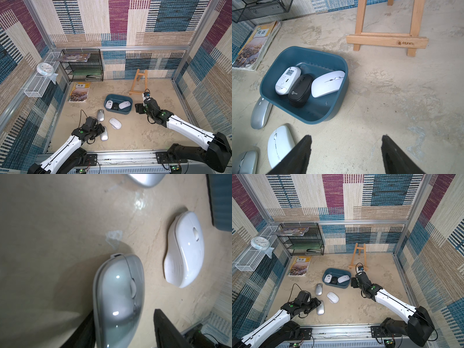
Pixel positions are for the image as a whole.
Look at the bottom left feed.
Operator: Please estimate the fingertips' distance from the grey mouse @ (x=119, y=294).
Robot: The grey mouse @ (x=119, y=294) is 37 mm away.
